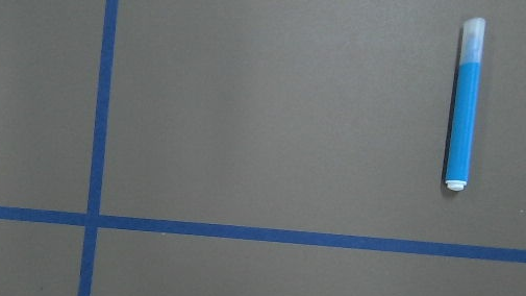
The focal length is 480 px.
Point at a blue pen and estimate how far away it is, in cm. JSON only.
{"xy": [474, 26], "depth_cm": 37.3}
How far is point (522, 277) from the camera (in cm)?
37.2
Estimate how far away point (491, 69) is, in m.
0.381
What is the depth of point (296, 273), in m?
0.376
